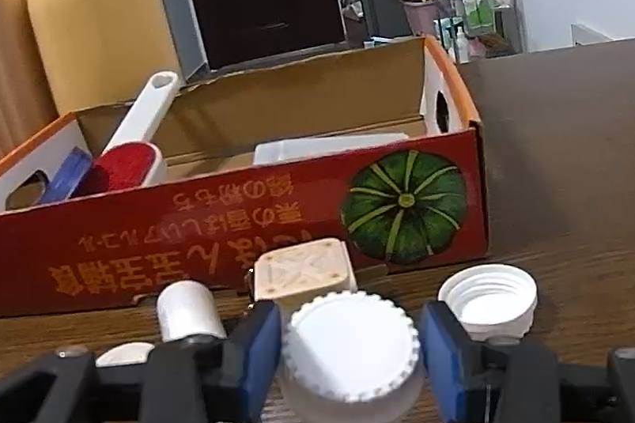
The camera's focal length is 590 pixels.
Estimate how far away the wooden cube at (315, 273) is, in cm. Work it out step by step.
Real size ≈ 4.3 cm
Opposite edges: (253, 291), (351, 263)
Size in the image = √((351 − 253)² + (291 − 263)²) = 102 px
Depth = focal length × real size ÷ size in the image = 590 × 4.3 ÷ 102 = 24.9 cm
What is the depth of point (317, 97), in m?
0.483
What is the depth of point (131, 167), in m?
0.371
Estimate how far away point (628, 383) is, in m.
0.078
